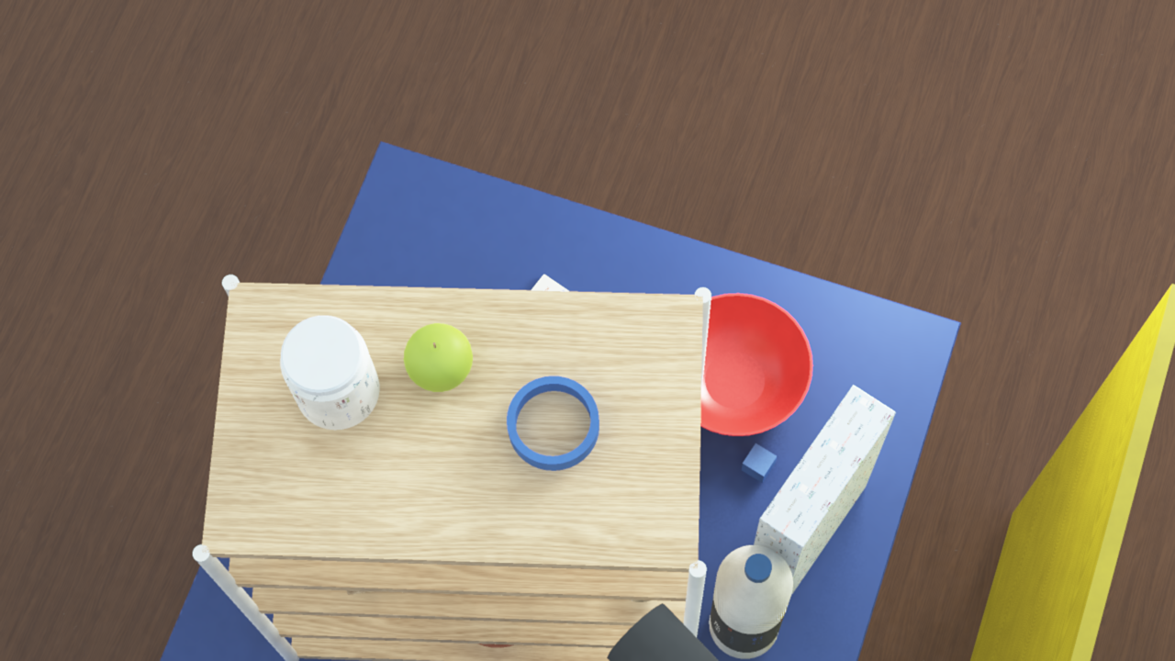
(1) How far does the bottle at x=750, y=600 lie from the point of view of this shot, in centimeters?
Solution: It's about 222 cm away.
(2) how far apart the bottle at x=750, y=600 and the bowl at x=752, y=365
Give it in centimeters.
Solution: It's about 45 cm.
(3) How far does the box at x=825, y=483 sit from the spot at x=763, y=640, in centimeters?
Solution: Best guess: 26 cm.
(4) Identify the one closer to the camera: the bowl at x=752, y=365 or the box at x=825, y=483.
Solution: The closer one is the box.
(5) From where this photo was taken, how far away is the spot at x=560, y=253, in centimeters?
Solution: Its depth is about 266 cm.
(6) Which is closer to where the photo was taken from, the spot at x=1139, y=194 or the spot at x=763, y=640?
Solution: The spot at x=763, y=640, I think.
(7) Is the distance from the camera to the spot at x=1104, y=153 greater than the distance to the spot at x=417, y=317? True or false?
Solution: true
